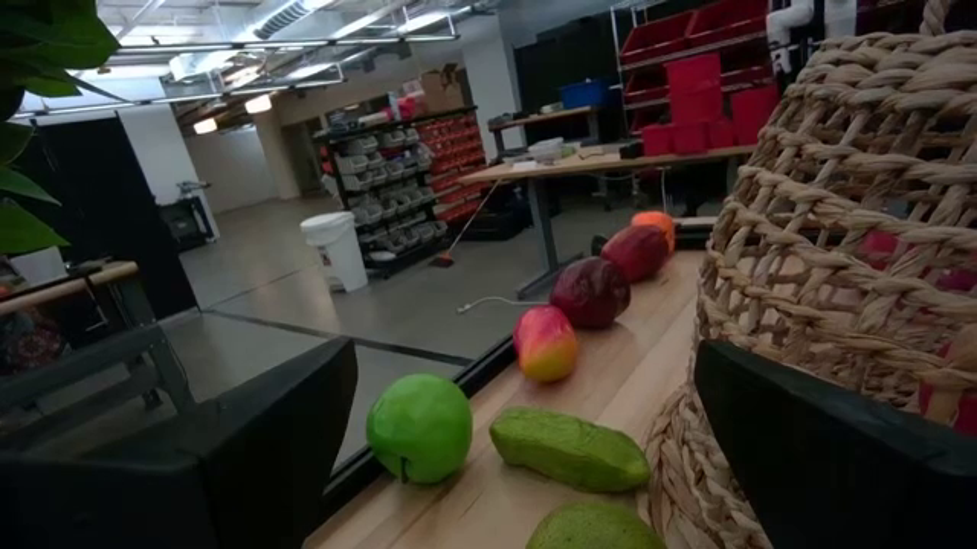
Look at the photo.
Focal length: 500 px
In this photo, which way must the basket at x=860, y=170 travel vertically to reach the fruit at x=585, y=455: up or down?
=> Down
Toward the green apple at x=419, y=420, how far does the basket at x=860, y=170 need to go in each camera direction: left/right, up/down, forward/back? [inches]
=> 7.6 inches to the left, 5.7 inches down, 7.0 inches forward
As seen in the picture, which way should the gripper move horizontally to make room between itself and the fruit at x=585, y=455?
=> Left
Would carrying the basket at x=860, y=170 to the fruit at x=585, y=455 move it farther from the camera or closer to the camera?
=> Farther
